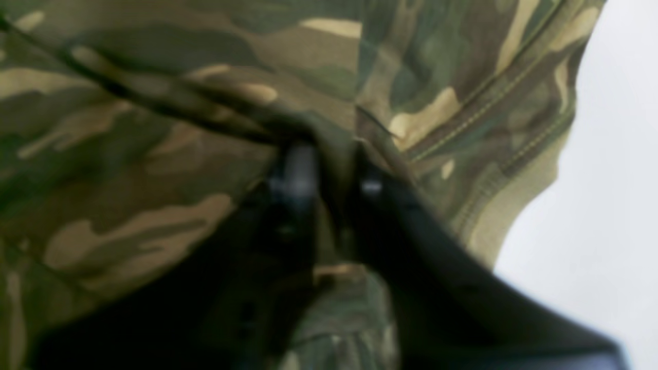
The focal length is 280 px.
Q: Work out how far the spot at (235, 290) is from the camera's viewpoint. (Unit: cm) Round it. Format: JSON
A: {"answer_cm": 6}
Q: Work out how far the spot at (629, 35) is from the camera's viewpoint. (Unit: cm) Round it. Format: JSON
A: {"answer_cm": 13}
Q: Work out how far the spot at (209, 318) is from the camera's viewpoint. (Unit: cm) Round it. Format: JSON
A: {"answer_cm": 5}
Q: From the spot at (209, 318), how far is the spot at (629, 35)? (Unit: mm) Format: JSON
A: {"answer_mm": 203}
